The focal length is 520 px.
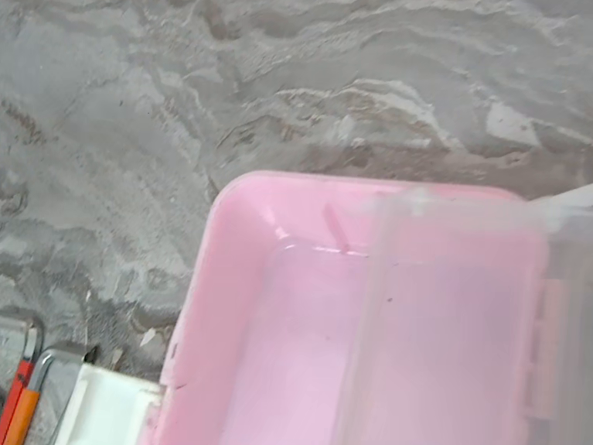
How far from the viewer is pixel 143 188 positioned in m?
0.38

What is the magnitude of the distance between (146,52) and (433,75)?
24.0 cm

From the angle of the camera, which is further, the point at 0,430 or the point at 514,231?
the point at 0,430

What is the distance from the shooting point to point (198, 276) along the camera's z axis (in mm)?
256

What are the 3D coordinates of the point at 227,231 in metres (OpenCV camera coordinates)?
(-0.038, 0.005, 0.275)

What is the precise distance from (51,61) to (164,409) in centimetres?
37.1

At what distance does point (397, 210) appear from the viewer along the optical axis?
21.1cm

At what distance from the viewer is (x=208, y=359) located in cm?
26.6

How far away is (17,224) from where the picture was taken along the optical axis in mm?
409

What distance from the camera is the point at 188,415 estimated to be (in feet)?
0.82

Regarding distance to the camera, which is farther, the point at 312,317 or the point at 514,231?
the point at 312,317

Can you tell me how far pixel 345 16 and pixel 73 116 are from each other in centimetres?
23.8

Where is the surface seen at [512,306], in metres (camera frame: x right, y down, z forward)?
(0.081, 0.031, 0.206)

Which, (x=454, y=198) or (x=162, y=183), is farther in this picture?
(x=162, y=183)

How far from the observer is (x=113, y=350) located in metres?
0.34

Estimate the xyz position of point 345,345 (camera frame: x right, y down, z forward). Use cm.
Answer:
(2.5, 6.5, 28.9)

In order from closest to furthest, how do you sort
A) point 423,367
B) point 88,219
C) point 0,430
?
point 423,367 → point 0,430 → point 88,219

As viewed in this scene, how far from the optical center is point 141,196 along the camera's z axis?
0.38 metres

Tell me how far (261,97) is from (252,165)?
2.08 inches

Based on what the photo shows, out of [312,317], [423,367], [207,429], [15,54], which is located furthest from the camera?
[15,54]

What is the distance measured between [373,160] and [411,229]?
0.421 feet

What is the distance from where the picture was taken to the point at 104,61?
0.45 metres

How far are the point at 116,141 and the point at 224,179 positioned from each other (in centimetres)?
11.0
